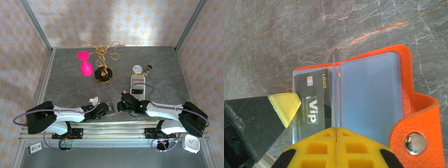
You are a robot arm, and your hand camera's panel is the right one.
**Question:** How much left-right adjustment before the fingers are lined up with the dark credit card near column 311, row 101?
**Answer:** 1.1 inches left.

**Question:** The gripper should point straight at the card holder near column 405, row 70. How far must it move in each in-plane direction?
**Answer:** 2.1 inches right / 1.4 inches up.

